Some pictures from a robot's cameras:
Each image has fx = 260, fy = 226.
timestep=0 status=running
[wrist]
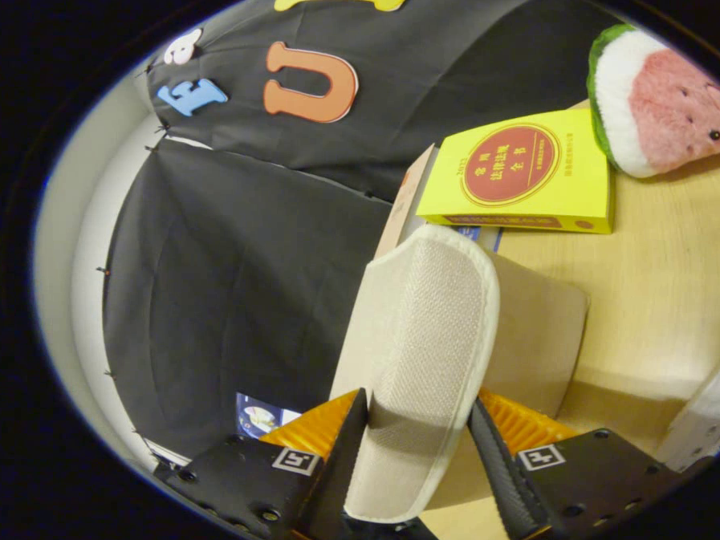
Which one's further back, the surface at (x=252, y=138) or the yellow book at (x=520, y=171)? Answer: surface at (x=252, y=138)
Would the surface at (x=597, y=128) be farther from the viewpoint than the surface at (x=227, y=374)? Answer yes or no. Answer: No.
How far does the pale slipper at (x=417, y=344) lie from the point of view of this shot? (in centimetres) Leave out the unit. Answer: 10.8
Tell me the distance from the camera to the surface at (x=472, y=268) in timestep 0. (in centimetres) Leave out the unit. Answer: 11.2
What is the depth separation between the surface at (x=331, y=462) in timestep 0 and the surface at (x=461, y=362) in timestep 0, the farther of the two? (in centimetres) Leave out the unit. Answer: 4.0
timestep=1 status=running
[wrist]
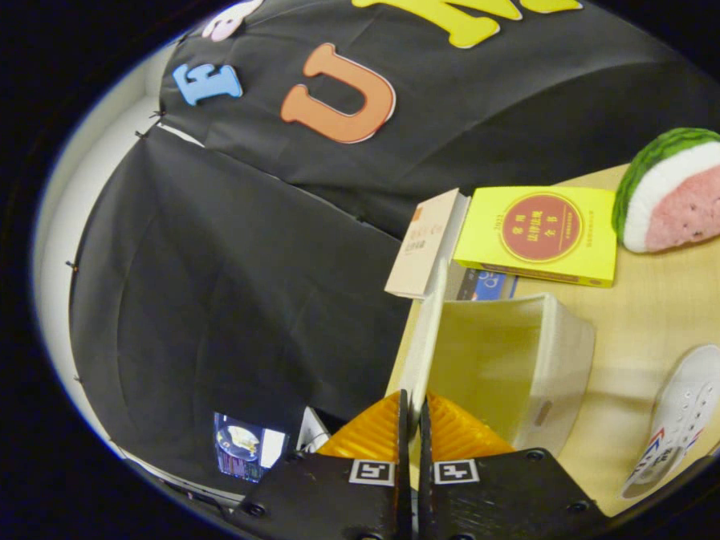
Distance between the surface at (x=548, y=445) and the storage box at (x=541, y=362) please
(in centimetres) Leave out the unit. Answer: 13.5
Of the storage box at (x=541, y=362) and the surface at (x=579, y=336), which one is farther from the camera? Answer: surface at (x=579, y=336)
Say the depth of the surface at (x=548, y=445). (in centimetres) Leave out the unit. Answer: 15.5
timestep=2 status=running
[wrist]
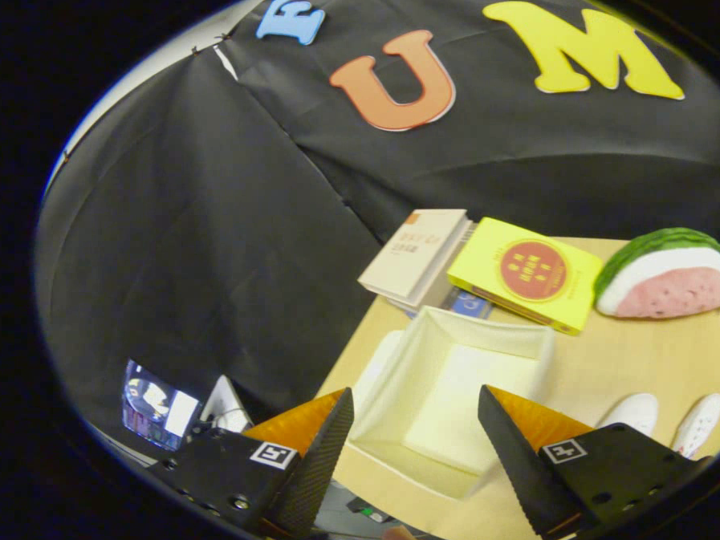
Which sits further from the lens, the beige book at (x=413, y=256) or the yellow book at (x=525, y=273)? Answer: beige book
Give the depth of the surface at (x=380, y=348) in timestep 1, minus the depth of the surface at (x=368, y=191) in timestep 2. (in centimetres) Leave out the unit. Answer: 20.8
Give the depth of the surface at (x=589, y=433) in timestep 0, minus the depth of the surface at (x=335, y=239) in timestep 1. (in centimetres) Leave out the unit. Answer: -91.3
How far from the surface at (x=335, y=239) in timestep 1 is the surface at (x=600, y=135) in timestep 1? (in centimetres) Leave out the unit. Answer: 89.2
